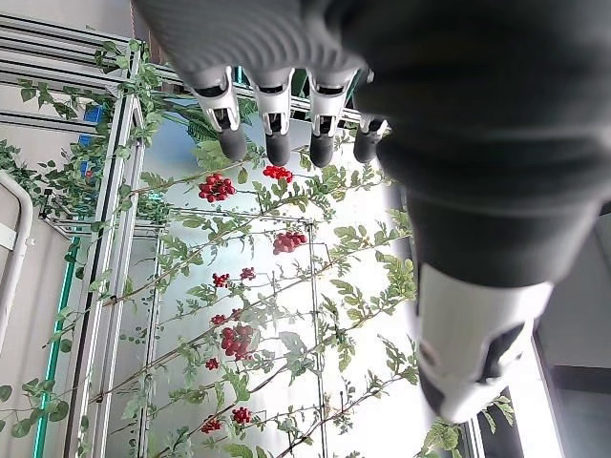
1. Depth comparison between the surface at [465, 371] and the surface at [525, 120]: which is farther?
The surface at [465, 371]
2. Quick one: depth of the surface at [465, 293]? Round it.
7 centimeters
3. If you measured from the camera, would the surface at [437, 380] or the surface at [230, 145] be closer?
The surface at [437, 380]
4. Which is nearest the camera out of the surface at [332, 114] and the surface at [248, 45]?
The surface at [248, 45]
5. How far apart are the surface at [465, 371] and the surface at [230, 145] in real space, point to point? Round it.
15 centimeters
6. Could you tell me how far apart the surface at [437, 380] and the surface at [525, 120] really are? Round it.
7 centimeters
